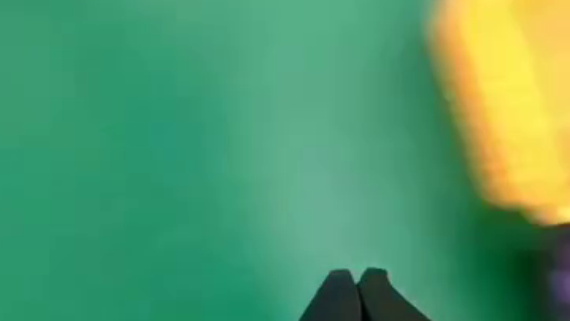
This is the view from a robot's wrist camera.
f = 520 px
real distance point column 235, row 216 to point column 138, row 27 (inches) = 4
Euclidean distance point column 350, row 161 to point column 519, row 148 (inches) = 3
point column 350, row 161 observed depth (inches) = 9
point column 519, row 148 depth (from camera) (inches) = 7
Euclidean point column 537, row 266–point column 551, row 119 (inches) = 3
